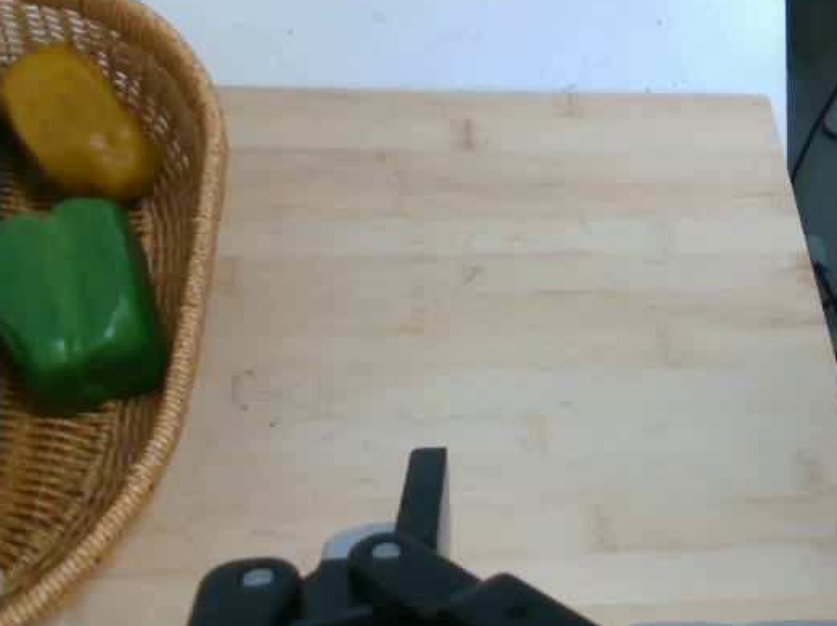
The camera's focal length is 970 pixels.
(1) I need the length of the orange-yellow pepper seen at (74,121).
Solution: 0.088 metres.
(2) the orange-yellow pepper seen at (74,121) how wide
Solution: 0.052 metres.
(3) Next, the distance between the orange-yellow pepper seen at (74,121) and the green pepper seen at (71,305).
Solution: 0.114 metres.
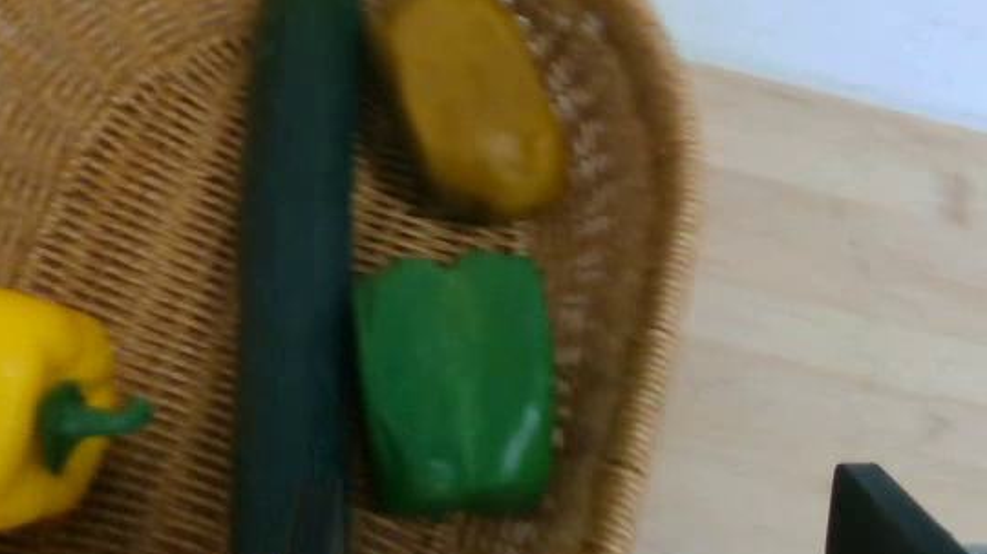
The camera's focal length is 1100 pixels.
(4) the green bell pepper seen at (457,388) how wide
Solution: 0.060 metres.
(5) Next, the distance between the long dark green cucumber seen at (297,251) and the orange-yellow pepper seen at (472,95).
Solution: 0.083 metres.
